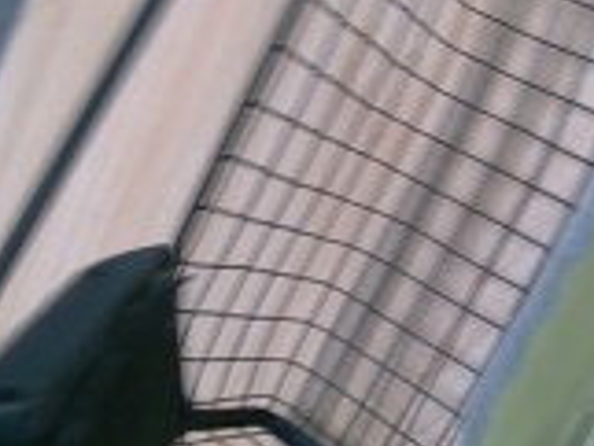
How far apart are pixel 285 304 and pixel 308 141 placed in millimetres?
52

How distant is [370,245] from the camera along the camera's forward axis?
0.792 feet

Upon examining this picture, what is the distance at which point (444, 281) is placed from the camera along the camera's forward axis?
0.227 meters

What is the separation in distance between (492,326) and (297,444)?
66 millimetres

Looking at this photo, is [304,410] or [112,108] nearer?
[304,410]

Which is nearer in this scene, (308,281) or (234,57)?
(308,281)

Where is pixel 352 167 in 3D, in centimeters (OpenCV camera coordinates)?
(1.8, -1.7, 24.8)

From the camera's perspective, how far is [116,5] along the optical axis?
0.322 meters

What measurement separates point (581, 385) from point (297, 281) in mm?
112

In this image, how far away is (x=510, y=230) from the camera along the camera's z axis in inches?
8.62

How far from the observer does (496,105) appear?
228mm

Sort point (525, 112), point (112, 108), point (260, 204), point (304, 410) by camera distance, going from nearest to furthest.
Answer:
point (525, 112) → point (304, 410) → point (260, 204) → point (112, 108)

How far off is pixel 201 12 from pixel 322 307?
12.1 centimetres

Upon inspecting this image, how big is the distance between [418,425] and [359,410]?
20mm

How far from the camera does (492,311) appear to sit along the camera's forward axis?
21.7cm

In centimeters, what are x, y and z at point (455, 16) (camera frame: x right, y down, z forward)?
(4.8, -6.2, 23.8)

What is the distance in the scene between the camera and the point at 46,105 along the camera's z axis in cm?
33.5

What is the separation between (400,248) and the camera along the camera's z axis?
23.6 centimetres

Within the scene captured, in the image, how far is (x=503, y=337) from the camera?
19.4cm

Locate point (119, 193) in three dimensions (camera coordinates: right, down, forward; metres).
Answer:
(-0.065, -0.011, 0.305)

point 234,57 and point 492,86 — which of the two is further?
point 234,57

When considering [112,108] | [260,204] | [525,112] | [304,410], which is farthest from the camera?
[112,108]

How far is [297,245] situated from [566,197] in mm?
86
